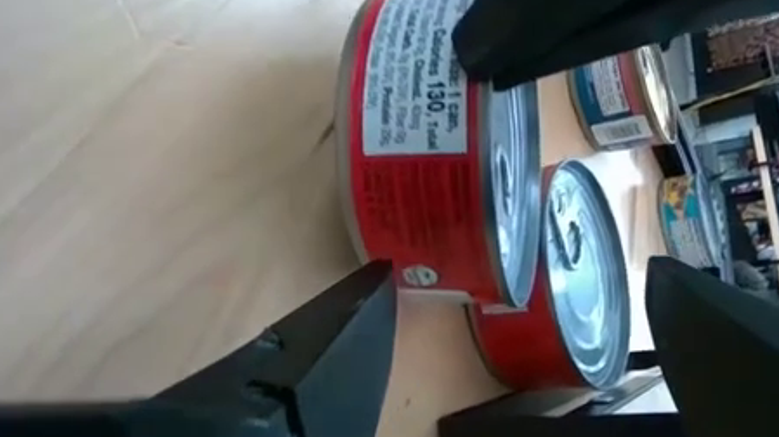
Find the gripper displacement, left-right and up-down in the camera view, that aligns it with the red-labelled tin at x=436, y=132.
left 1.4 cm, then up 2.5 cm
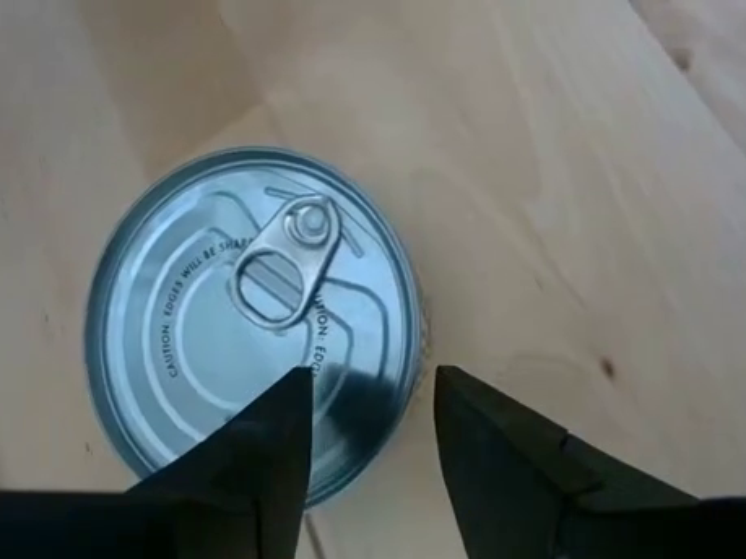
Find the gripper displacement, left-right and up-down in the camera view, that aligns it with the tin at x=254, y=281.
left 2.7 cm, then up 1.8 cm
